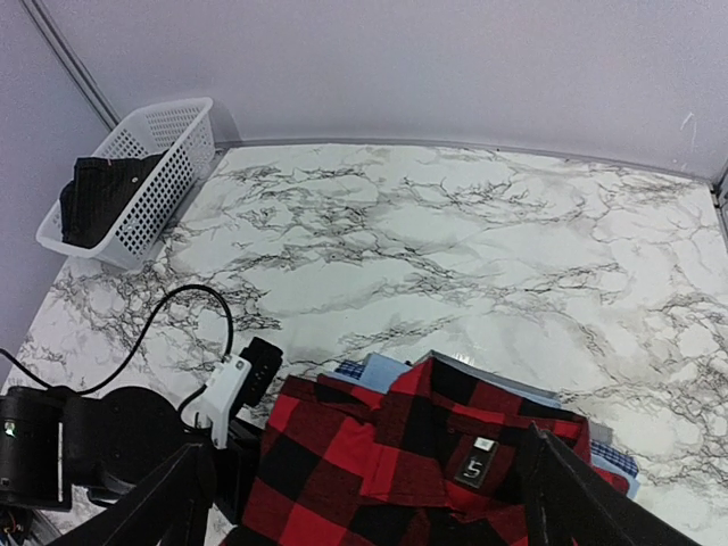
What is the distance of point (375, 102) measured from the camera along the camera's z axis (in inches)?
21.90

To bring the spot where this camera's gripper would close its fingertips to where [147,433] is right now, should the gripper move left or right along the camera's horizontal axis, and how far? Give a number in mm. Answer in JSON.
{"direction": "left", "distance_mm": 116}

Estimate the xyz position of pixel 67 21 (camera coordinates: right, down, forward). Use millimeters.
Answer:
(-568, -492, 519)

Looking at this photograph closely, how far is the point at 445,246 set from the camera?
45.8cm

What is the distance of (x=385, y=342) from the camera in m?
0.41

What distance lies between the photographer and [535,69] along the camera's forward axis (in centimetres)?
42.3

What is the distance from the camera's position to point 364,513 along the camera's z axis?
0.695 feet

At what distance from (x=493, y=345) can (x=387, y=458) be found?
0.20m

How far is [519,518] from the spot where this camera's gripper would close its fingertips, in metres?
0.17

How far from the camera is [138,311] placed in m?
0.52

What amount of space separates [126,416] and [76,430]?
0.03 metres

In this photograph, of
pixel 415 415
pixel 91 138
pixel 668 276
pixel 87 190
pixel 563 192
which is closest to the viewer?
pixel 415 415

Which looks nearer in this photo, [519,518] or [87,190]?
[519,518]

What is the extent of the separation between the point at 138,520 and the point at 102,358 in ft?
1.80

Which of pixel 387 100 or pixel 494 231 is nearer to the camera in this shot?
pixel 494 231

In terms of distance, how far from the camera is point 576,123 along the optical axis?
46.5 cm

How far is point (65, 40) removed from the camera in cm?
56.4

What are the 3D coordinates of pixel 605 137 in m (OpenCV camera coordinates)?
(0.359, -0.190, 0.460)

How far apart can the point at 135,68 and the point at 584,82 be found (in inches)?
29.91

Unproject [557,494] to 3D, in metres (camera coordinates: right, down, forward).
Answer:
(0.045, 0.050, 0.069)

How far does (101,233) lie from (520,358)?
2.240 feet

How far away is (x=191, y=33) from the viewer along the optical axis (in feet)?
1.70

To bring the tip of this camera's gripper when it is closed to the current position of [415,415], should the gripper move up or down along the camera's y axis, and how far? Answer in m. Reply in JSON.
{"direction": "down", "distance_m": 0.045}

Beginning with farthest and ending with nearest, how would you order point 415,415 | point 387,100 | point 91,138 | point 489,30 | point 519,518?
1. point 91,138
2. point 387,100
3. point 489,30
4. point 415,415
5. point 519,518

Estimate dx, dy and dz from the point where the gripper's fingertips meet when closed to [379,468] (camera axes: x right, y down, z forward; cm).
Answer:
(1.4, 7.3, 13.1)

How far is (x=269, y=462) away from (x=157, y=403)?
0.09 metres

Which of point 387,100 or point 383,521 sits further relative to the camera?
point 387,100
